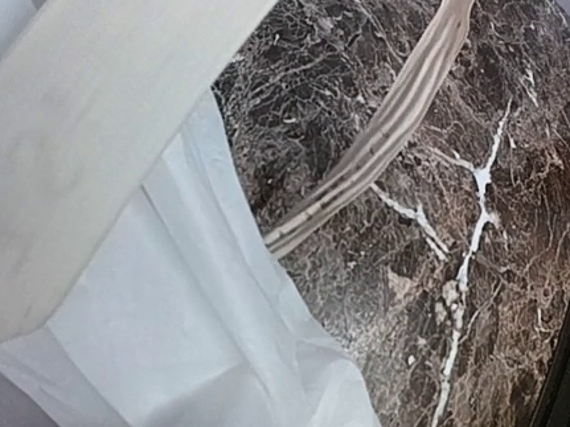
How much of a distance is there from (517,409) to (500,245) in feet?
0.319

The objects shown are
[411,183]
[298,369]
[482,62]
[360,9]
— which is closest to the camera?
[298,369]

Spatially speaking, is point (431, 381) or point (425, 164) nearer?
point (431, 381)

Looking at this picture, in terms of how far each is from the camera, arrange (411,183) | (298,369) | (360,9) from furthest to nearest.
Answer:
(360,9) > (411,183) > (298,369)

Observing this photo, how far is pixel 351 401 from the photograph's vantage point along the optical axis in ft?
0.366

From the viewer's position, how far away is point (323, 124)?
0.717ft

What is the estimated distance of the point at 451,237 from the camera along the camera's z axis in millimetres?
233

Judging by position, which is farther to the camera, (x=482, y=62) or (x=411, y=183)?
(x=482, y=62)

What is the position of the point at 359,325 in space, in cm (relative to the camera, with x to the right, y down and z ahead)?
(3.2, 4.8, 19.1)

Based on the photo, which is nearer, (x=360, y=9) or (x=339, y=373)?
(x=339, y=373)

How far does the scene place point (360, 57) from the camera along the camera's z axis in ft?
0.816

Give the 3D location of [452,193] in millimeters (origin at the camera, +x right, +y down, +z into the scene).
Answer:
(95, -11, 245)

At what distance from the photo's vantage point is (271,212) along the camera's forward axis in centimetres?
19.0

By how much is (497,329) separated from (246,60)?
0.195m

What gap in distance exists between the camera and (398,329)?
0.199 m

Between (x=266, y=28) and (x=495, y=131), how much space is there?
0.171m

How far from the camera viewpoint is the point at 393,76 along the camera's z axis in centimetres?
25.6

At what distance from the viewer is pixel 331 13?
0.827 ft

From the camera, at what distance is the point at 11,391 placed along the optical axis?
0.113m

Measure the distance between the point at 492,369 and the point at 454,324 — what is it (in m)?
0.038

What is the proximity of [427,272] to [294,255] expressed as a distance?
0.244ft

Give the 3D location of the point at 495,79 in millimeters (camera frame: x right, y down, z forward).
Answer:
(162, -103, 314)

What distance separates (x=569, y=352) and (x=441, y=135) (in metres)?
0.169
